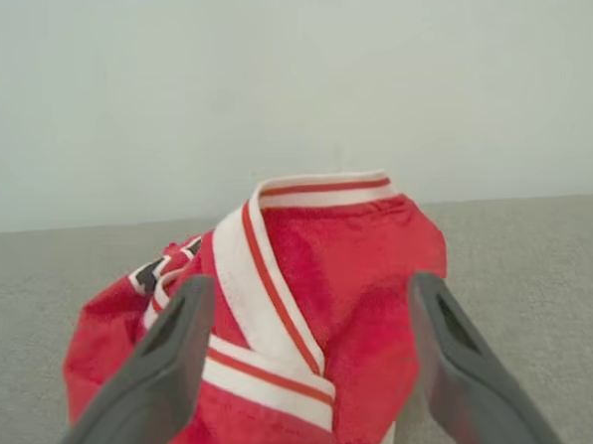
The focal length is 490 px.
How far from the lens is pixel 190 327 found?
0.095 meters

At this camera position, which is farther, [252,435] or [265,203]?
[265,203]

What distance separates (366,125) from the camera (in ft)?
1.879

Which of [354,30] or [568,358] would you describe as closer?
[568,358]

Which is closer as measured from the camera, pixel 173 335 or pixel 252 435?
pixel 173 335

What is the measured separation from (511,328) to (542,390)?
4.8 cm

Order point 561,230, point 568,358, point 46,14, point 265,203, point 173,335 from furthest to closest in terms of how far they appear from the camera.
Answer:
point 46,14 > point 561,230 > point 568,358 > point 265,203 > point 173,335

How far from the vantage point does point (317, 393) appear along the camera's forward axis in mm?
165

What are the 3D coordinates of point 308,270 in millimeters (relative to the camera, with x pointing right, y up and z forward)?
(5, -20, 198)

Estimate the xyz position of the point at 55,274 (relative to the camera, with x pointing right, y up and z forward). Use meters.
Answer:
(-0.207, -0.046, 0.429)

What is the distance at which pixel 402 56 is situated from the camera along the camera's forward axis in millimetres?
532

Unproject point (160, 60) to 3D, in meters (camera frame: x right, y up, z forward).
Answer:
(-0.155, 0.186, 0.596)

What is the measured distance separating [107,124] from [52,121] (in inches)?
3.13

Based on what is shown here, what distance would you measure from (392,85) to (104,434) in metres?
0.528

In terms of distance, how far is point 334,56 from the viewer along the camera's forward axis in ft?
1.799

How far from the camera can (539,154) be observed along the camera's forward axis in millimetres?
539

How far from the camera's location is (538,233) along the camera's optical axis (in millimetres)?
357

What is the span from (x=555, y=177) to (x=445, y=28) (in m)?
0.208

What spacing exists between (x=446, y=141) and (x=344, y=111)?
0.121 m

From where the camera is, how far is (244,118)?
23.80 inches

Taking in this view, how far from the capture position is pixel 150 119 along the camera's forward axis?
63.3 cm

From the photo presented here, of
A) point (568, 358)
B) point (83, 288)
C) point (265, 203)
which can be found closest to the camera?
point (265, 203)

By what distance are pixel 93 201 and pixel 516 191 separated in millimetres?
564
